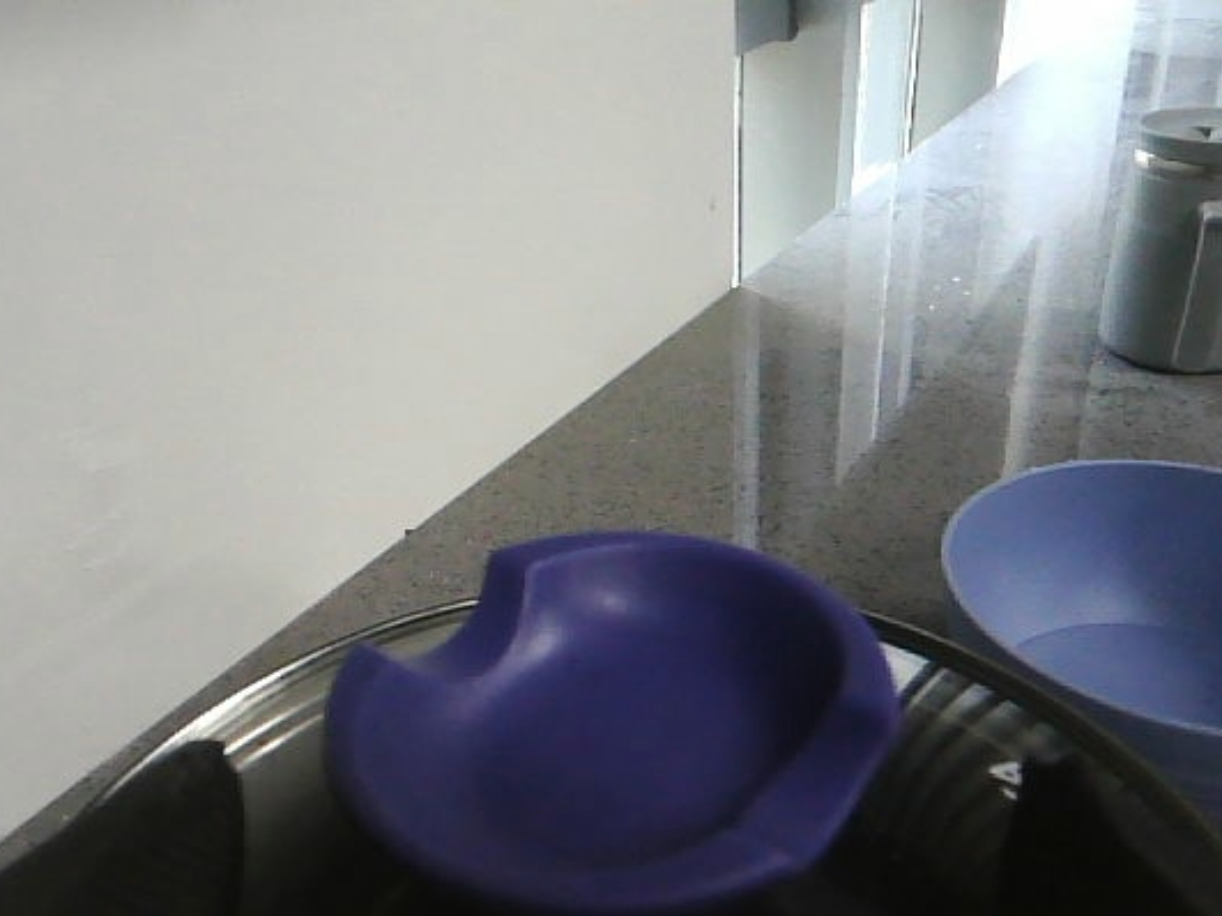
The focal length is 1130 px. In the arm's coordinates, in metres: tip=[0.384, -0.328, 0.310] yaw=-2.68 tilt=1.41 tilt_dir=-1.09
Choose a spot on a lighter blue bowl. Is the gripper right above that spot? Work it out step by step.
Lighter blue bowl: pixel (1186, 599)
Where the gripper would land: (629, 842)
Gap right in the picture ≈ 0.194 m
Gap up in the picture ≈ 0.263 m
Picture right, in the arm's axes = (cos(yaw), sin(yaw)) = (cos(-2.68), sin(-2.68)) = (-0.895, -0.445)
Picture up, in the arm's axes = (-sin(yaw), cos(yaw)) = (0.445, -0.895)
Move = gap right × picture right + gap up × picture up = 0.194 × (-0.895, -0.445) + 0.263 × (0.445, -0.895) = (-0.057, -0.322) m
Target = tip + move = (0.384, -0.328) + (-0.057, -0.322) = (0.327, -0.650) m
Distance to move = √((-0.057)² + (-0.322)²) = 0.327 m
Lined up (within 0.02 m)? 0.327 ≥ 0.02, so no
